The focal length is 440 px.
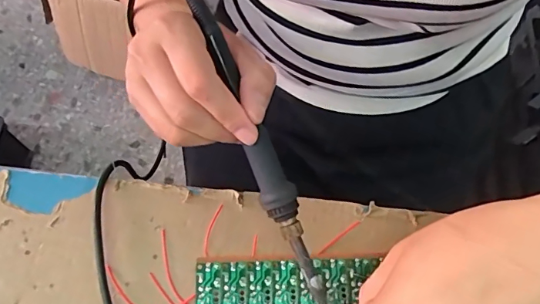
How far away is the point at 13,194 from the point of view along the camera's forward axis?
0.30 meters

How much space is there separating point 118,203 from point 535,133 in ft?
2.46

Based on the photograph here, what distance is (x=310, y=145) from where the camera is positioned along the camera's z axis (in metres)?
0.43

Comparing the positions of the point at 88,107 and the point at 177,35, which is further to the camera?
the point at 88,107

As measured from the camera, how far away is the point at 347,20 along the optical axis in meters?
0.34

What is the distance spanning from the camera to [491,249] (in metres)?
0.18

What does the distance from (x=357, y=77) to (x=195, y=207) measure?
0.613ft

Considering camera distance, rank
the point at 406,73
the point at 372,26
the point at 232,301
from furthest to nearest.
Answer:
the point at 406,73
the point at 372,26
the point at 232,301

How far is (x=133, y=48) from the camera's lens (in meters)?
0.25

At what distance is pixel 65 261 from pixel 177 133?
12.3 centimetres

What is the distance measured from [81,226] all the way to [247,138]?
0.14m

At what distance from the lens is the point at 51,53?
48.02 inches

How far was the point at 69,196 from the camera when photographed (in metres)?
0.30

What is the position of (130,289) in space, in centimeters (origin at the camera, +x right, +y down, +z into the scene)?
(-9.1, 8.9, 28.5)

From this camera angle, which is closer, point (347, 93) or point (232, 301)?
point (232, 301)

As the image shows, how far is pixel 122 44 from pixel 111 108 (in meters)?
0.24

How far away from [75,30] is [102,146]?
0.30m

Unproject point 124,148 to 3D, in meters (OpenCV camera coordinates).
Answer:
(-0.369, -0.009, 1.112)

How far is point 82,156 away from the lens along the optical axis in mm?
1093

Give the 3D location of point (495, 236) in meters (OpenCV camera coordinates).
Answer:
(0.092, 0.034, 0.182)

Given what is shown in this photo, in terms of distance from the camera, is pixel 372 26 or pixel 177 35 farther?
pixel 372 26

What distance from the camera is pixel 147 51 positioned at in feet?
0.82

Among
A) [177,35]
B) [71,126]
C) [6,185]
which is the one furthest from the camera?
[71,126]
